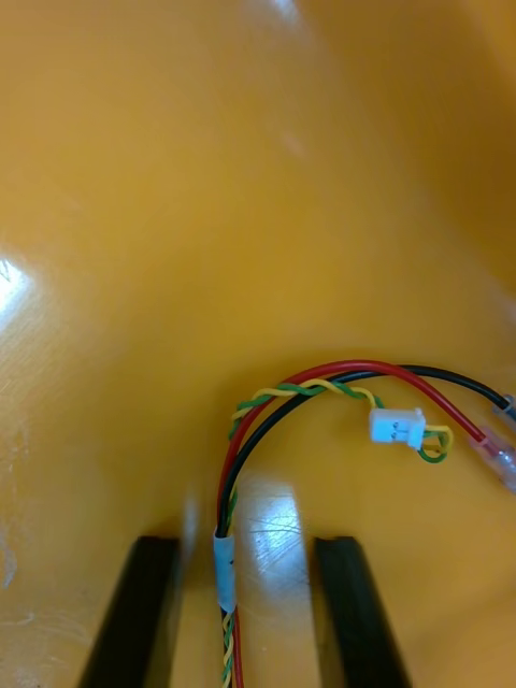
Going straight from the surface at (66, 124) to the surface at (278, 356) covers 5 cm.
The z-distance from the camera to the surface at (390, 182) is 7 cm.
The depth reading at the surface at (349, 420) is 9 cm.
